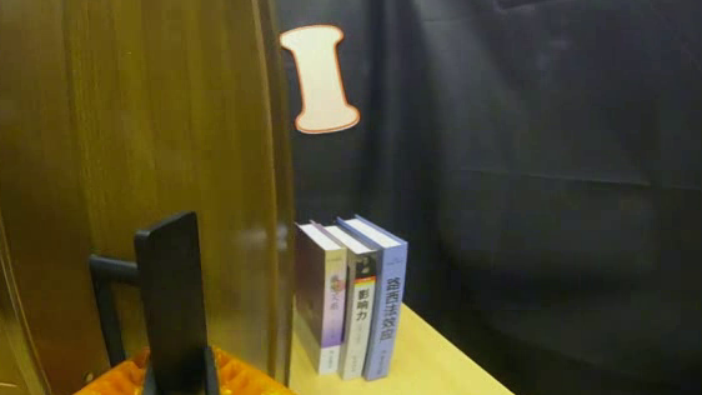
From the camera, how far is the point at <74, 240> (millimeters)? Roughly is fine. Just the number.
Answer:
125
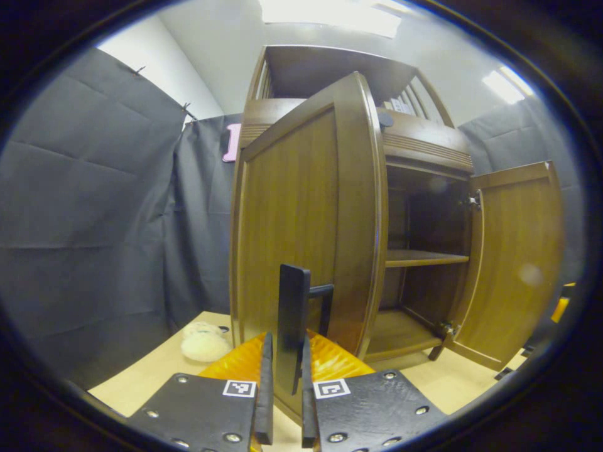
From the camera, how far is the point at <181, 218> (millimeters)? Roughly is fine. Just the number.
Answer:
873
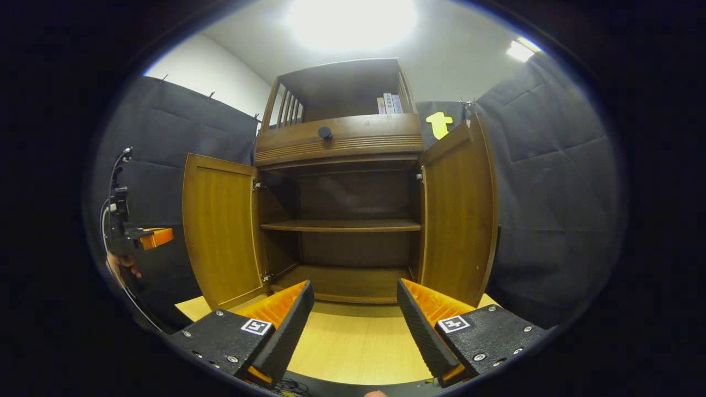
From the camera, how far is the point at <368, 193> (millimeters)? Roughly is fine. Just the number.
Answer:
841
